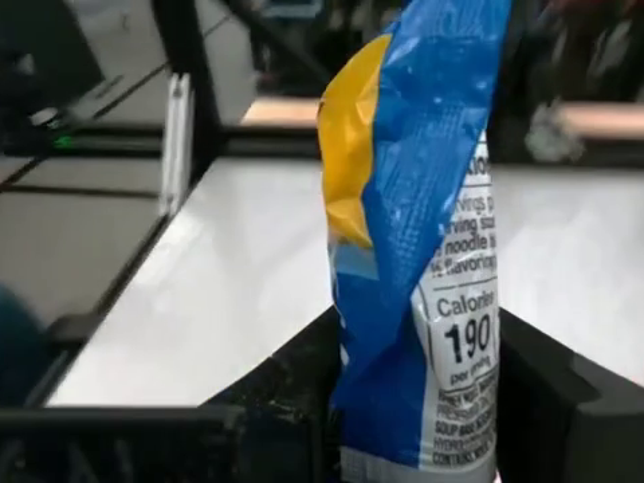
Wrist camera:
If I'm looking through this camera, how far away is point [629, 197] (inches)?
Approx. 17.1 in.

Measure point [307, 377] to point [548, 205], straight line. Answer in inches.
Approx. 17.4 in.

quick check: point [344, 307] or point [89, 400] closer to cam?
Point [344, 307].

How much farther from the camera is point [66, 275] than point [342, 413] (inches)?
Approx. 62.2 in.

Camera distance of point [307, 377] (inches)?
Approx. 2.6 in.

depth from camera for point [548, 205]
Answer in inches.
Approx. 17.1 in.

